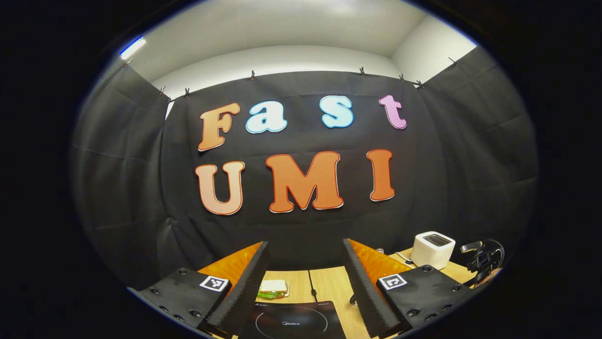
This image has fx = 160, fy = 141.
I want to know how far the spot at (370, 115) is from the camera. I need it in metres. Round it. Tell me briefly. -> 0.75 meters or so.
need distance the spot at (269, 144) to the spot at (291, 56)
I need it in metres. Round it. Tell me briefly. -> Estimated: 1.12 meters.
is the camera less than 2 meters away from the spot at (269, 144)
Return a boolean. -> true
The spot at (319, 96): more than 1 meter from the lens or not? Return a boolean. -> false
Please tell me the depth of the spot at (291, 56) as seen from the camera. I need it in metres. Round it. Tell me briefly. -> Approximately 1.07 meters.
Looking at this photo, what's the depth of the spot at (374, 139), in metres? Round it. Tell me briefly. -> It's 0.72 meters away.
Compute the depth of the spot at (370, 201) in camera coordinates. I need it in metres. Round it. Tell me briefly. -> Its depth is about 0.66 meters.
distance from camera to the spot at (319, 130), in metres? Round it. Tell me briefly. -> The depth is 0.73 meters.
